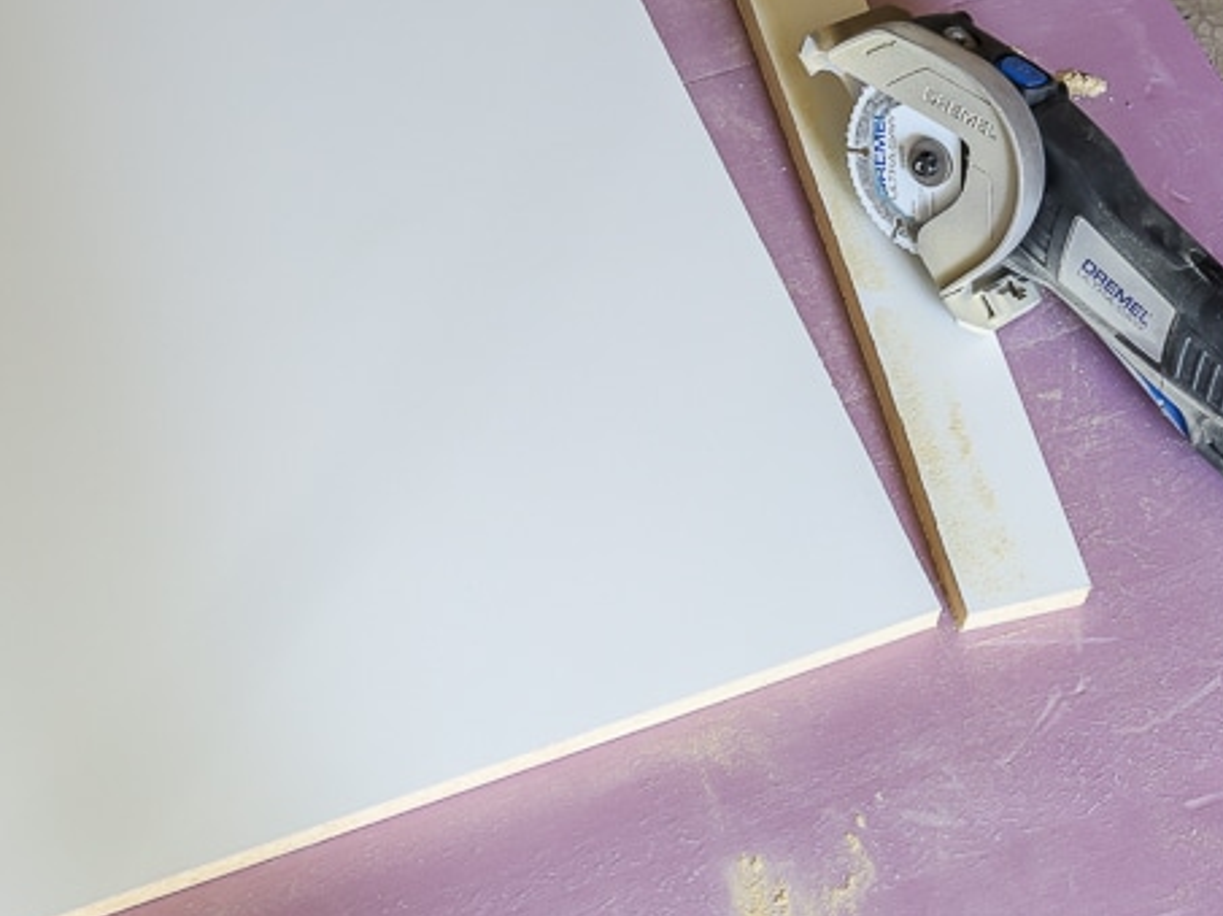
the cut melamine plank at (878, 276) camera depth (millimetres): 1040
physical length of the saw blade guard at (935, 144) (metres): 0.14
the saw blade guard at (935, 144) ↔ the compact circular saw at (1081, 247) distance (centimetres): 9
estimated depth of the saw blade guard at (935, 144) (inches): 39
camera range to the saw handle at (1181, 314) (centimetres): 94
